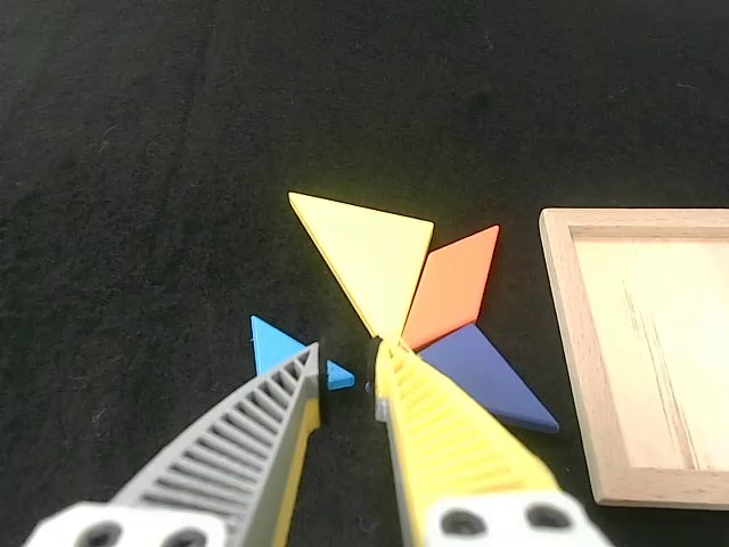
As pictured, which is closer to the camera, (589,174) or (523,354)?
(523,354)

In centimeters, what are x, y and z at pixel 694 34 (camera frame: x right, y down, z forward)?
(20.2, -13.7, 30.4)

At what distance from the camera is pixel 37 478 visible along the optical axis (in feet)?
0.583

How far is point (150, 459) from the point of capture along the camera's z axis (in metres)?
0.180

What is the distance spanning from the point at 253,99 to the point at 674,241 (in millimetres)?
217

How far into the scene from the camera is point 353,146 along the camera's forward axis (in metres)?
0.262

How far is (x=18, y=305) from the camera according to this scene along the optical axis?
21.6cm

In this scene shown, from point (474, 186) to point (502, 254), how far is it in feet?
0.132

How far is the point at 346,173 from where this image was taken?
0.251m

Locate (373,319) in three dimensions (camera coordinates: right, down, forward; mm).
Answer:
(8, 20, 202)

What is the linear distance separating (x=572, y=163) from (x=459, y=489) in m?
0.207

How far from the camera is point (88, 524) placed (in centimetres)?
7.0

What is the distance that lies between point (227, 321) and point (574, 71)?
0.232 meters

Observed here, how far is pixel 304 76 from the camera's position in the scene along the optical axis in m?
0.294

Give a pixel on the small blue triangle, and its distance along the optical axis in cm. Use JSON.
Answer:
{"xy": [272, 341], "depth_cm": 19.5}

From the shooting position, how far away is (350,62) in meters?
0.300

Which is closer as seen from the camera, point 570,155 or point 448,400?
point 448,400

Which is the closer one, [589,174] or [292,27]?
[589,174]
